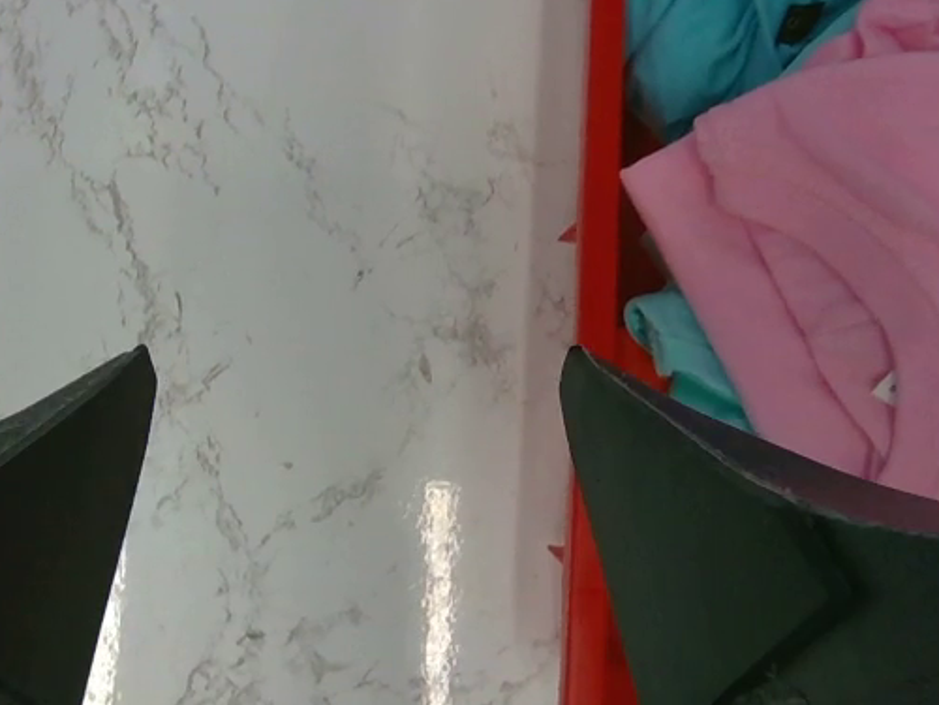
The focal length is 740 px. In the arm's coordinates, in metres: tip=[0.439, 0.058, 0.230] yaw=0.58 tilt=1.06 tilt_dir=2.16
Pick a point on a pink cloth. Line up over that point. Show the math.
Pink cloth: at (806, 220)
Where the gripper would land: (369, 399)
Error right in the image: about 0.160 m
Error up in the image: about 0.059 m
Image right, in the arm's axes = (cos(yaw), sin(yaw)) = (cos(0.58), sin(0.58)) = (0.836, 0.548)
Image up, in the arm's axes = (-sin(yaw), cos(yaw)) = (-0.548, 0.836)
Move = error right * image right + error up * image up = 0.160 * (0.836, 0.548) + 0.059 * (-0.548, 0.836) = (0.101, 0.137) m
Target = tip + move = (0.439, 0.058) + (0.101, 0.137) = (0.540, 0.195) m
Length of the move = sqrt(0.101^2 + 0.137^2) = 0.170 m
Already lined up (within 0.02 m)? 0.170 >= 0.02, so no
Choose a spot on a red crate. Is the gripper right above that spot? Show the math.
Red crate: at (615, 267)
Where the gripper would land: (369, 399)
Error right in the image: about 0.097 m
Error up in the image: about 0.048 m
Image right, in the arm's axes = (cos(yaw), sin(yaw)) = (cos(0.58), sin(0.58)) = (0.836, 0.548)
Image up, in the arm's axes = (-sin(yaw), cos(yaw)) = (-0.548, 0.836)
Move = error right * image right + error up * image up = 0.097 * (0.836, 0.548) + 0.048 * (-0.548, 0.836) = (0.055, 0.093) m
Target = tip + move = (0.439, 0.058) + (0.055, 0.093) = (0.494, 0.151) m
Length of the move = sqrt(0.055^2 + 0.093^2) = 0.108 m
Lined up (within 0.02 m)? 0.108 >= 0.02, so no
